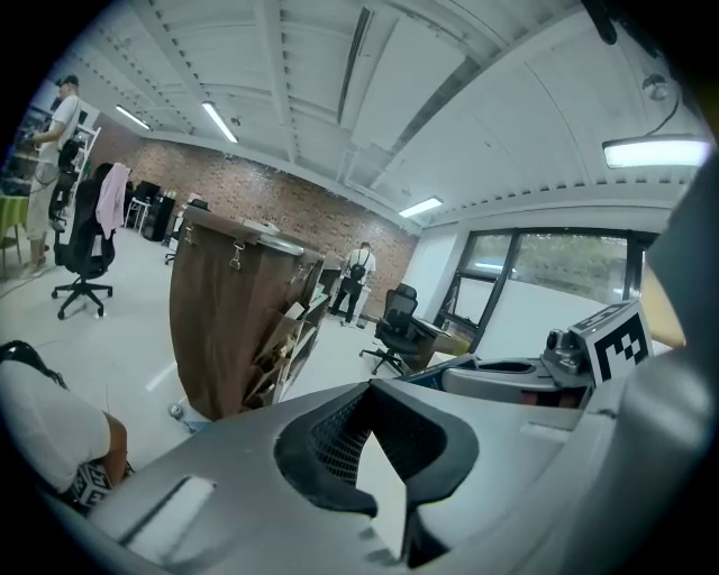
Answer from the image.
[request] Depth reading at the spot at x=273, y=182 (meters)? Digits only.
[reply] 3.09
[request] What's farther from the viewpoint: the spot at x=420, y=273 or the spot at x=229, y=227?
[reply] spot at x=420, y=273
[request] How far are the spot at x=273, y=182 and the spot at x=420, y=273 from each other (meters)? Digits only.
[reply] 3.78
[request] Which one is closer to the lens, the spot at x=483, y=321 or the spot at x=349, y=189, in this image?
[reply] spot at x=483, y=321
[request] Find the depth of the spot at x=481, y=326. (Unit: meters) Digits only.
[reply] 2.10
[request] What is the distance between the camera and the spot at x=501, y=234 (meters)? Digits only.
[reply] 2.20
